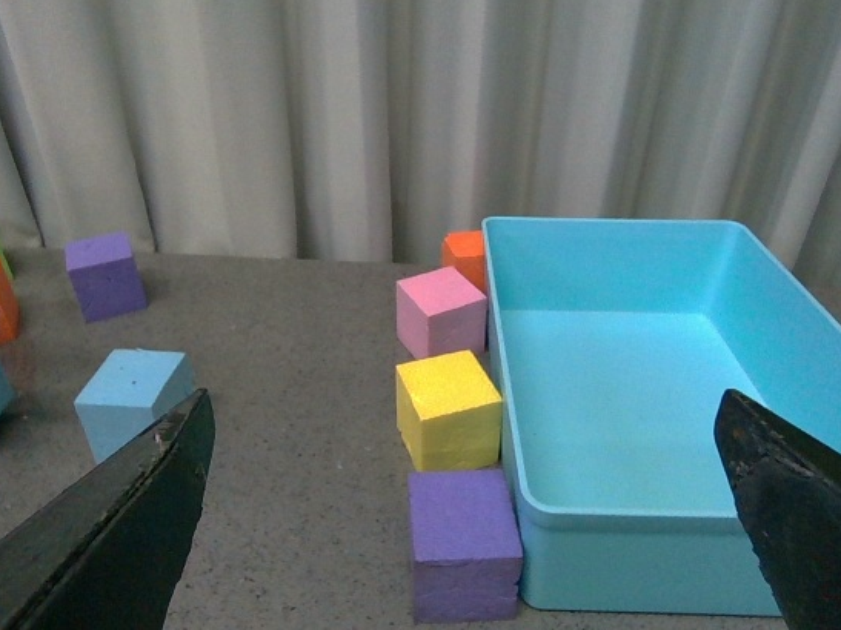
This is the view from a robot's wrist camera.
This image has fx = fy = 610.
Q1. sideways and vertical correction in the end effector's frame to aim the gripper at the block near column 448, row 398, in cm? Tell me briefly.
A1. Go 2.2cm right and 21.5cm down.

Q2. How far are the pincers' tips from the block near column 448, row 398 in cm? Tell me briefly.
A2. 32.4cm.

